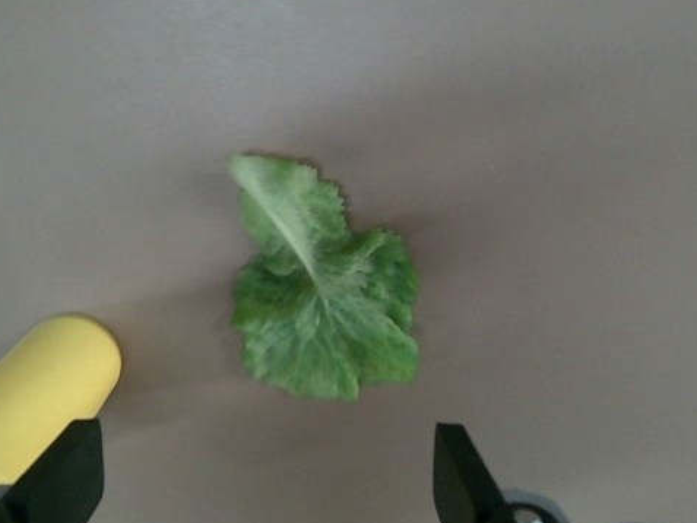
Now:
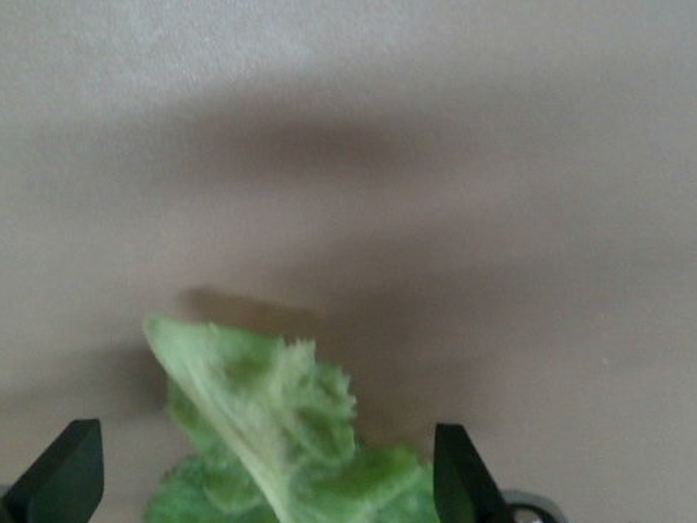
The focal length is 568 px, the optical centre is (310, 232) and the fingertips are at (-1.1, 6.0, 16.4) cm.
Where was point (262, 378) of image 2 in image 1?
[288, 183]
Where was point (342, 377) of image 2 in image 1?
[334, 187]
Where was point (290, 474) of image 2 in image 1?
[311, 246]
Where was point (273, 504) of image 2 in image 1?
[304, 263]
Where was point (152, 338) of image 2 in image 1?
[229, 165]
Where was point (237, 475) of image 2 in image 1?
[283, 255]
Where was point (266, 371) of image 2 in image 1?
[290, 180]
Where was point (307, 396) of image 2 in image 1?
[315, 198]
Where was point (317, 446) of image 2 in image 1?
[324, 228]
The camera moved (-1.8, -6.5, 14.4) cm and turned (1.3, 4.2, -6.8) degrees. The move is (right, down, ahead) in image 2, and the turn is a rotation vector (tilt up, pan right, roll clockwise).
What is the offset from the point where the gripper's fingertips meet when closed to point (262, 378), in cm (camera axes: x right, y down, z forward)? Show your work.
Match in image 1: (288, 183)
Lens distortion: small
Corrected for the turn = (288, 183) rotated by (-1.3, -4.2, 6.8) degrees = (252, 191)
Shift in y = 191 - 378 = -187 px
Pixels from centre = 191 - 232 = -41 px
Depth = (focal length × move down - pixels from centre × move ahead) / shift = (568 × (-6.5) - (-41) × 14.4) / (-187) = (-3692 - (-590.4)) / (-187) = -3101.6 / (-187) = 16.6 cm
Right of the camera = (x - centre x) × depth / focal length = (262 - 310) × 16.6 / 568 = -1.4 cm
Down from the camera = (y - centre y) × depth / focal length = (378 - 232) × 16.6 / 568 = 4.3 cm
From the fingertips = (right, down, depth) - fingertips = (-1.4, 4.3, 16.6) - (-1.1, 6.0, 16.4) = (-0.3, -1.7, 0.2) cm
Would the fingertips close on that exact spot? maybe
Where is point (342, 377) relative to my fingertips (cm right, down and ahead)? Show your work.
Match in image 1: (334, 187)
Lens distortion: small
Corrected for the turn = (334, 187) rotated by (-1.3, -4.2, 6.8) degrees = (297, 201)
Shift in y = 201 - 377 = -176 px
Pixels from centre = 201 - 232 = -31 px
Depth = (focal length × move down - pixels from centre × move ahead) / shift = (568 × (-6.5) - (-31) × 14.4) / (-176) = (-3692 - (-446.4)) / (-176) = -3245.6 / (-176) = 18.4 cm
Right of the camera = (x - centre x) × depth / focal length = (342 - 310) × 18.4 / 568 = 1.0 cm
Down from the camera = (y - centre y) × depth / focal length = (377 - 232) × 18.4 / 568 = 4.7 cm
From the fingertips = (right, down, depth) - fingertips = (1.0, 4.7, 18.4) - (-1.1, 6.0, 16.4) = (2.1, -1.3, 2.0) cm
Would the fingertips close on that exact spot? no
